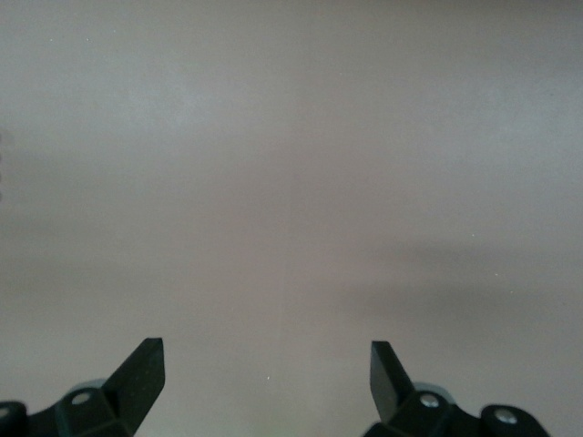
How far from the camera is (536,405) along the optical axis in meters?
0.615

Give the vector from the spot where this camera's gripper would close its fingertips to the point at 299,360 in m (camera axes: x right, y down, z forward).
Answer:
(0.020, 0.186, 0.452)

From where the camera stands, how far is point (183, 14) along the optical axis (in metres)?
0.523

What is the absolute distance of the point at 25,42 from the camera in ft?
1.760

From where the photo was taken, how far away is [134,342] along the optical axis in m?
0.620

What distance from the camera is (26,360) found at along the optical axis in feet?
2.069

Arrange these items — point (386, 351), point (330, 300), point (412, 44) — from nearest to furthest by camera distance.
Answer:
point (386, 351) → point (412, 44) → point (330, 300)

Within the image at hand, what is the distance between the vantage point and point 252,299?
59.8 cm

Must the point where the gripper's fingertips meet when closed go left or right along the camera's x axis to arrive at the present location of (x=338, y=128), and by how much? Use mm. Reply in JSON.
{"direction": "right", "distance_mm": 80}

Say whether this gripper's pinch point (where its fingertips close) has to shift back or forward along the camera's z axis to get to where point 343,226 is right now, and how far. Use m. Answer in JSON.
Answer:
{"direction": "forward", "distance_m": 0.408}

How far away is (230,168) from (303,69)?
0.189 meters

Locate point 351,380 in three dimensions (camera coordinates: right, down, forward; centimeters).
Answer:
(10.1, 28.3, 61.9)

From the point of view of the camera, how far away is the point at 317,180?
22.06 inches

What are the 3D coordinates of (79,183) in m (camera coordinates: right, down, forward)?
(-0.351, -0.060, 0.573)

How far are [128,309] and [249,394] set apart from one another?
0.858 feet

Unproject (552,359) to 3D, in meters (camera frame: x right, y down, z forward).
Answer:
(0.445, 0.240, 0.600)

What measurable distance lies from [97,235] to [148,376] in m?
0.531

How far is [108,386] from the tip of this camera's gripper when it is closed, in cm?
7.1

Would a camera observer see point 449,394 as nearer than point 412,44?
No

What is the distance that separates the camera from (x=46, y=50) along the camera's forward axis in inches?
21.17

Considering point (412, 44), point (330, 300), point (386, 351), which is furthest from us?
point (330, 300)

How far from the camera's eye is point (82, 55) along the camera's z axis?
0.538 metres

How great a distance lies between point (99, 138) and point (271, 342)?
0.441m

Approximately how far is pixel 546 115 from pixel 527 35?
120 mm

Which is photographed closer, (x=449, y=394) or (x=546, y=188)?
(x=546, y=188)

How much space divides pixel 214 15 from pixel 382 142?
1.040 feet

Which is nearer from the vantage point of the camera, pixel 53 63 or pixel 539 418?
pixel 53 63
